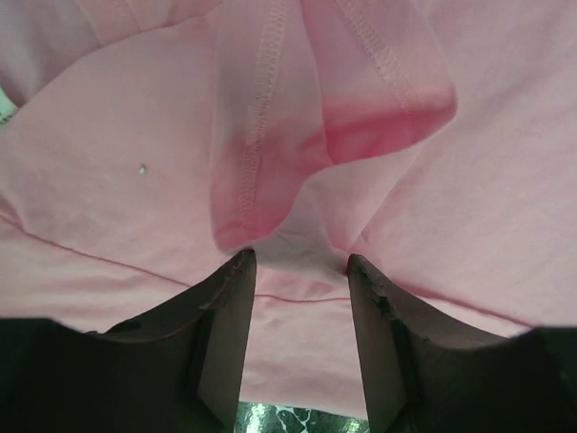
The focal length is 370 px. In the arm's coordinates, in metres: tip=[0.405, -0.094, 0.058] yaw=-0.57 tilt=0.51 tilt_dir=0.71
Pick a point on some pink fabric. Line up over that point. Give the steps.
Pink fabric: at (284, 111)
Going straight down, the gripper lands at: (297, 247)
Offset right in the picture ≈ -0.002 m
Offset up in the picture ≈ 0.056 m
Picture right, in the arm's axes = (cos(yaw), sin(yaw)) = (cos(-0.57), sin(-0.57)) = (0.842, -0.540)
Picture up, in the arm's axes = (-sin(yaw), cos(yaw)) = (0.540, 0.842)
Move = offset right · picture right + offset up · picture up = -0.002 · (0.842, -0.540) + 0.056 · (0.540, 0.842) = (0.029, 0.048) m
Goal = tip + move = (0.405, -0.094) + (0.029, 0.048) = (0.434, -0.046) m
Length of the move = √(0.029² + 0.048²) = 0.056 m
Lined up before moving (within 0.02 m)? 0.056 ≥ 0.02, so no
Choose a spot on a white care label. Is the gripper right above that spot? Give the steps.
White care label: at (10, 109)
Going straight down, the gripper lands at: (297, 247)
Offset right in the picture ≈ -0.116 m
Offset up in the picture ≈ 0.056 m
Picture right, in the arm's axes = (cos(yaw), sin(yaw)) = (cos(-0.57), sin(-0.57)) = (0.842, -0.540)
Picture up, in the arm's axes = (-sin(yaw), cos(yaw)) = (0.540, 0.842)
Move = offset right · picture right + offset up · picture up = -0.116 · (0.842, -0.540) + 0.056 · (0.540, 0.842) = (-0.067, 0.110) m
Goal = tip + move = (0.405, -0.094) + (-0.067, 0.110) = (0.338, 0.016) m
Length of the move = √((-0.067)² + 0.110²) = 0.129 m
Lined up (within 0.02 m)? 0.129 ≥ 0.02, so no
